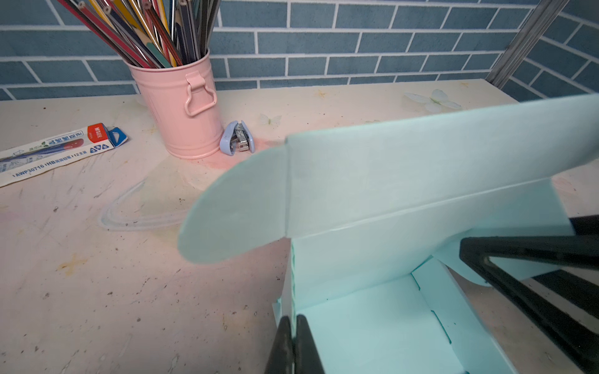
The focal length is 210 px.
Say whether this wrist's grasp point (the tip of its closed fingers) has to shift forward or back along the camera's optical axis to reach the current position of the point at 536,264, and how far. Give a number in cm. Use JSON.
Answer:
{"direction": "forward", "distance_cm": 2.3}

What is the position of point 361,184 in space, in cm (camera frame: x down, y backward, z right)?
(-0.7, -7.8, 2.6)

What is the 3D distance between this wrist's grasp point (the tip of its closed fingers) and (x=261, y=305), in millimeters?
120

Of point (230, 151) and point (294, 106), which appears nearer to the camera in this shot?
point (230, 151)

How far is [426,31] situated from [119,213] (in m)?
0.667

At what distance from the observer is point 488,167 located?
0.086 metres

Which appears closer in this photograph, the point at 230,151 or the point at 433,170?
the point at 433,170

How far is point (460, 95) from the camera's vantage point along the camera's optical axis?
0.496m

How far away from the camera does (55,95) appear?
0.414 metres

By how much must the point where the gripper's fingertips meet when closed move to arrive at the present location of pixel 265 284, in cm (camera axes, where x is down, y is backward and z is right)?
(2.6, -12.2, -2.5)

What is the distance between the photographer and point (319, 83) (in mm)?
504

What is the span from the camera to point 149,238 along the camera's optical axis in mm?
239

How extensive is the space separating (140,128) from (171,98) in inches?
5.97

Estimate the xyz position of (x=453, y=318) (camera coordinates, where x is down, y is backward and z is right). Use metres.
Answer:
(0.093, -0.184, 0.143)

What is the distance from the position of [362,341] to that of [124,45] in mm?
341

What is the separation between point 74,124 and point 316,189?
0.478 metres

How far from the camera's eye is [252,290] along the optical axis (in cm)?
21.1

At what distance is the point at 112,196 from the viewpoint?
0.885ft

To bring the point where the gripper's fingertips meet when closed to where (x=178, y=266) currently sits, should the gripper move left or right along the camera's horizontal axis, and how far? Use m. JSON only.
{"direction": "left", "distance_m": 0.119}

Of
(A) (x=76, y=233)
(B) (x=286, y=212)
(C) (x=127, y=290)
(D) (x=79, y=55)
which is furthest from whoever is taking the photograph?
(D) (x=79, y=55)

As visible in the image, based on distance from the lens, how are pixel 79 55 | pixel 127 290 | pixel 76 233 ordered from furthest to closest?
pixel 79 55 → pixel 76 233 → pixel 127 290

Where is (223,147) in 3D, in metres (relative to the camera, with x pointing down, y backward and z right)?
(-0.078, -0.311, -0.101)

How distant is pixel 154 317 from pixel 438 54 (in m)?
0.730

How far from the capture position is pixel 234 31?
0.398m

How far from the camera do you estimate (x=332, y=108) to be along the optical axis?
424 millimetres

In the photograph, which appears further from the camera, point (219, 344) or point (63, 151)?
point (63, 151)

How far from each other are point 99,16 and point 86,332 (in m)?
0.255
